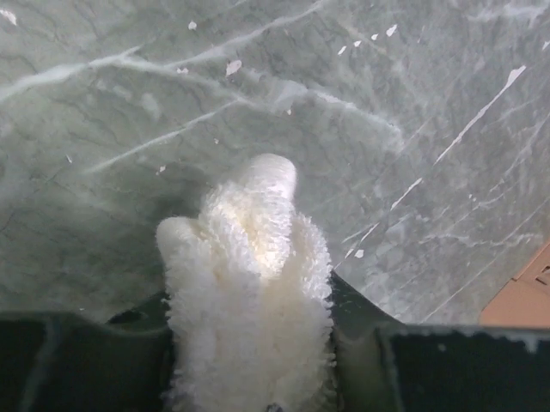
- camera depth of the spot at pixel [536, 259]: 46.5 cm
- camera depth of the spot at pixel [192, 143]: 13.8 cm
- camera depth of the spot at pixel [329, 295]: 8.9 cm
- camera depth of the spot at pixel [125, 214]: 13.6 cm
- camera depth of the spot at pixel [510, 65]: 24.0 cm
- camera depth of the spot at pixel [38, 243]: 12.3 cm
